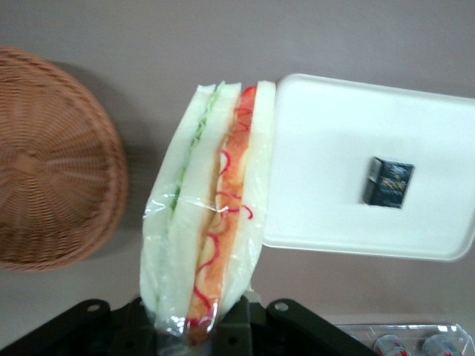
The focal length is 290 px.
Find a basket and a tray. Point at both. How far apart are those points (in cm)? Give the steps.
Basket: at (51, 163), depth ≈ 39.7 cm
Tray: at (327, 186), depth ≈ 44.8 cm
Difference in the image plane ≈ 40.0 cm
Depth difference = 44.8 - 39.7 = 5.1 cm
Straight-line distance = √(difference in the image plane² + depth difference²) = √(40.0² + 5.1²) = 40.3 cm
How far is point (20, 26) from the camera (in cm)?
36.1
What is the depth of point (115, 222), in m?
0.39
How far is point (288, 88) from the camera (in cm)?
40.1
